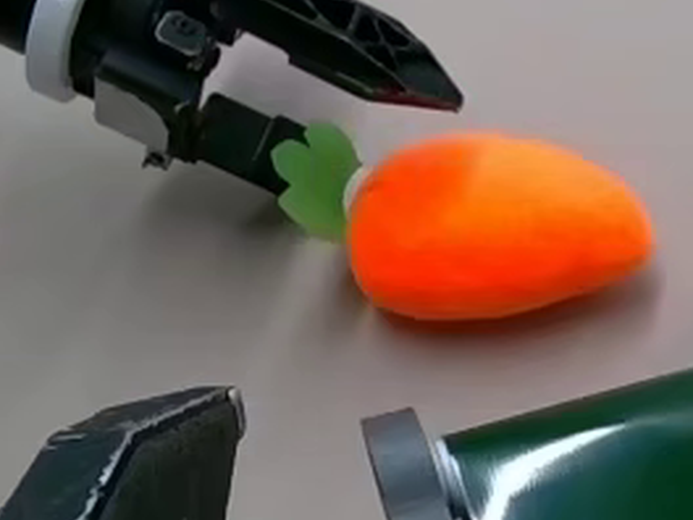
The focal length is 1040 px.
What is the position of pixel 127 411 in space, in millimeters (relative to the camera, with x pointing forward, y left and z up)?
(88, 18, -13)

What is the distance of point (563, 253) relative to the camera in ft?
1.039

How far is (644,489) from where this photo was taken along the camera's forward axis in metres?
0.228

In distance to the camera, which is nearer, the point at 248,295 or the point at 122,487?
the point at 122,487

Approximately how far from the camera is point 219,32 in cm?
33.3

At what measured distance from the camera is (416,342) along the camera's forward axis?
1.099 feet

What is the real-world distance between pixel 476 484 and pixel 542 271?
0.098 metres

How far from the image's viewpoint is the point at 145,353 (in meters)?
0.346

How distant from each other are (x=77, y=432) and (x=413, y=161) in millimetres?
263

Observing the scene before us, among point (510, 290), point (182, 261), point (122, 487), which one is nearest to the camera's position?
point (122, 487)

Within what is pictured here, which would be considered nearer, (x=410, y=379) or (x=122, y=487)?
(x=122, y=487)

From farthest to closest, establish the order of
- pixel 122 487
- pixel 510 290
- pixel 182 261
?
pixel 182 261 > pixel 510 290 > pixel 122 487

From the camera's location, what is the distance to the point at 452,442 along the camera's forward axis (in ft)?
0.808

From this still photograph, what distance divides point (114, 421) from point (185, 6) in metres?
0.260

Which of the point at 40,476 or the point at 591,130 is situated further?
the point at 591,130

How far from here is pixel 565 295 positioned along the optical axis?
32.4 centimetres

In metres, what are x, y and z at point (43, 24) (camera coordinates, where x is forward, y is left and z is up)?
(0.320, 0.086, 0.067)

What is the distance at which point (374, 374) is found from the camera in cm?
32.8

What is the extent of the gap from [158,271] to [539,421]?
0.551 ft

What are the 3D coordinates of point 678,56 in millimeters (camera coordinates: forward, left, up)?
(423, -137, 84)

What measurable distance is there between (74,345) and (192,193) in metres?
0.074

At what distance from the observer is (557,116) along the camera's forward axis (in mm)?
403

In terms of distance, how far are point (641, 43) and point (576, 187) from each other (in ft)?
0.437
